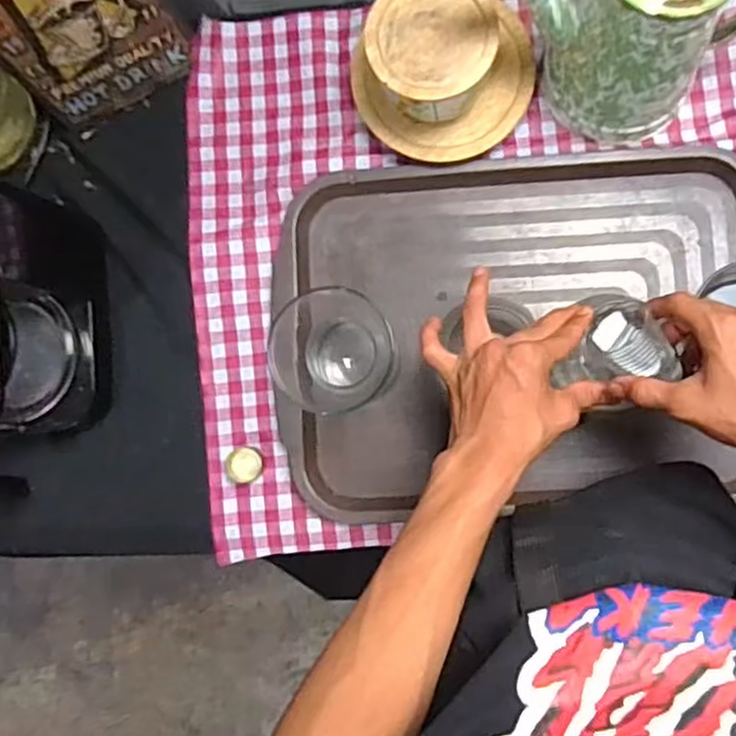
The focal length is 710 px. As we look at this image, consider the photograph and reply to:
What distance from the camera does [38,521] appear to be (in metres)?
0.629

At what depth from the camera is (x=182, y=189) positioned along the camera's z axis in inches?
25.94

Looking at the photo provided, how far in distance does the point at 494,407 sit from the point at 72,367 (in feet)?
1.192

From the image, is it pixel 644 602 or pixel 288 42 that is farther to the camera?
pixel 288 42

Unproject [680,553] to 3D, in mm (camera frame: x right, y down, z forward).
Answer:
(187, 109, 412)

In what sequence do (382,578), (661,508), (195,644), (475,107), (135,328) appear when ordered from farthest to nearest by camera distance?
(195,644)
(135,328)
(475,107)
(661,508)
(382,578)

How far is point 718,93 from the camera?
58.5 centimetres

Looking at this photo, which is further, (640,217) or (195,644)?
(195,644)

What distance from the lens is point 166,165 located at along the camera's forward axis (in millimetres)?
661

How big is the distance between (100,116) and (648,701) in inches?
24.53

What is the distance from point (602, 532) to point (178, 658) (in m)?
1.095

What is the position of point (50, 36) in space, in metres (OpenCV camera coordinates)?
(-0.247, -0.263, 0.569)

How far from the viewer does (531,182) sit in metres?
0.606

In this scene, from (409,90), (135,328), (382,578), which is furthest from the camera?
(135,328)

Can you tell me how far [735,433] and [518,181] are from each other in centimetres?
30.1

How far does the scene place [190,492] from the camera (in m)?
0.689

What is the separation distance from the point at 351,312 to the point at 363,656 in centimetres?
31.6

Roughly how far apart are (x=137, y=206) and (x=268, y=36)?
197mm

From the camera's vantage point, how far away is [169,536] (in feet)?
2.260

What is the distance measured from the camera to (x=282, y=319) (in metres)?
0.610

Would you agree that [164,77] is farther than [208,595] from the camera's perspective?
No

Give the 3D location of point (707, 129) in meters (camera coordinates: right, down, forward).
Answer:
(0.297, -0.209, 0.586)

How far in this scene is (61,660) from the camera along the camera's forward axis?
1.331 meters
